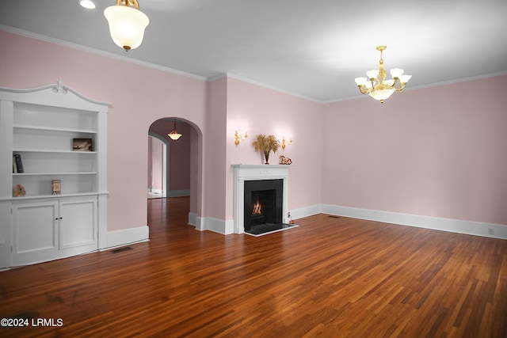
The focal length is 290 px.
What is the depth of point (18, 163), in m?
3.773
